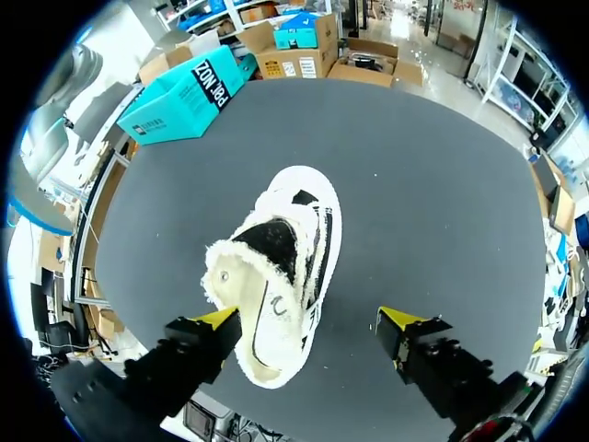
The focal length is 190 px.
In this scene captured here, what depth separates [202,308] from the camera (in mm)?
241

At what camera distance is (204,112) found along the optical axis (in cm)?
32.2

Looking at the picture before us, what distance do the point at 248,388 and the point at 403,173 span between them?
0.386m

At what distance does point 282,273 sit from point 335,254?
0.112 meters

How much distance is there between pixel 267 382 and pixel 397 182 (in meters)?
0.305

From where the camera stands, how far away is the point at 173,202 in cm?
30.6

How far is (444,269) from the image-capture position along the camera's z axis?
0.208m

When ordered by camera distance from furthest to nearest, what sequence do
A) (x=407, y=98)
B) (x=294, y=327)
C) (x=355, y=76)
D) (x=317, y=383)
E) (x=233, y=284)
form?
1. (x=355, y=76)
2. (x=407, y=98)
3. (x=317, y=383)
4. (x=233, y=284)
5. (x=294, y=327)

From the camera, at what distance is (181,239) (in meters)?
0.278

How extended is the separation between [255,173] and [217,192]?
2.82 inches

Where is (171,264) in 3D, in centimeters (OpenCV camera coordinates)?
(-23.2, 5.0, 26.9)

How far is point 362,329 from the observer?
8.12 inches

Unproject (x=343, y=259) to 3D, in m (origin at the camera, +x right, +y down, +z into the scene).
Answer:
(0.045, 0.029, 0.234)

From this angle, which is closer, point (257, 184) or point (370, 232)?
point (370, 232)

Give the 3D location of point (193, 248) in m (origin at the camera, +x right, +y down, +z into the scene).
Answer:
(-0.181, 0.021, 0.270)

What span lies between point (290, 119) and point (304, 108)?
0.138ft

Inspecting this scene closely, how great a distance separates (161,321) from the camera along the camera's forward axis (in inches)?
9.59

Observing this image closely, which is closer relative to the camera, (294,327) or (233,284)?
(294,327)

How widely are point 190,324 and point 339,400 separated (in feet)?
0.751

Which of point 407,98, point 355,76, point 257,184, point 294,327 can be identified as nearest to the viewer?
point 294,327

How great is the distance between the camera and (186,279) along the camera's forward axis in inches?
10.13

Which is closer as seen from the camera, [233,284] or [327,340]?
[233,284]

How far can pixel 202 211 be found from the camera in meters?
0.287
